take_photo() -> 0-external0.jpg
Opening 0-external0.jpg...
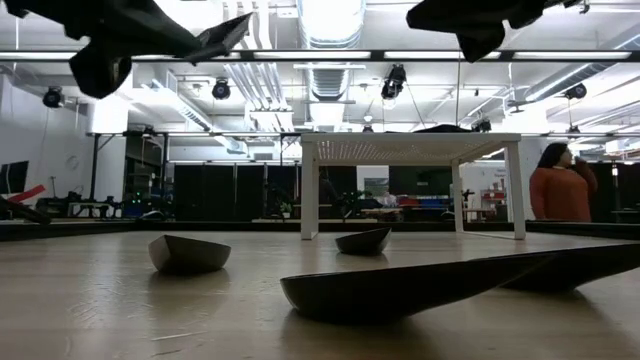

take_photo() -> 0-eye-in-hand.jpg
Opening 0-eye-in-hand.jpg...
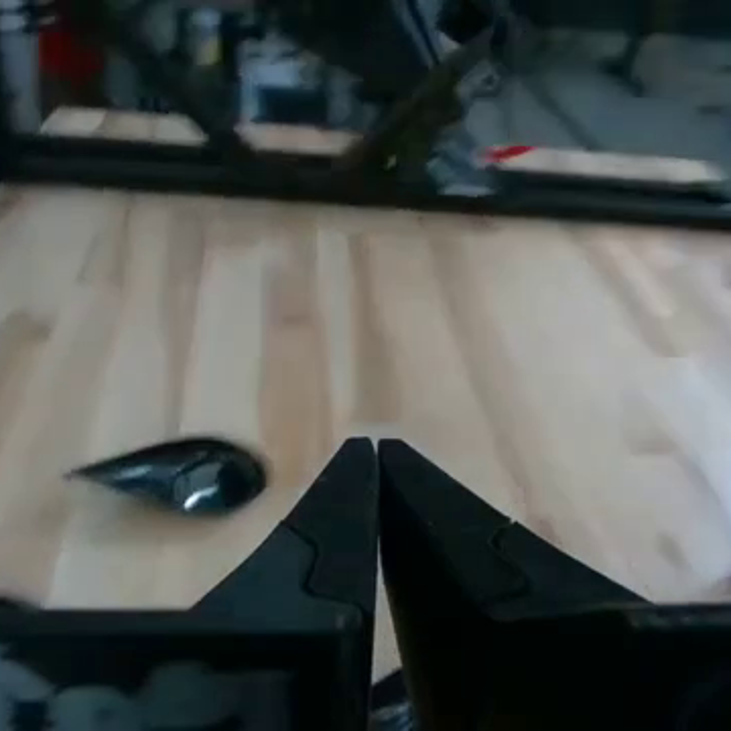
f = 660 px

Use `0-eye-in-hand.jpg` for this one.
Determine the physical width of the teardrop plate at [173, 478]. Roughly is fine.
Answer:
Approximately 0.03 m.
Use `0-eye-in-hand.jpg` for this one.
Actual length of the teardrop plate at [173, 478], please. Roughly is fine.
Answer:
Approximately 0.09 m.
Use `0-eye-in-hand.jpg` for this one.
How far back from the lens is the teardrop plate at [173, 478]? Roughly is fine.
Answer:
Approximately 0.32 m.
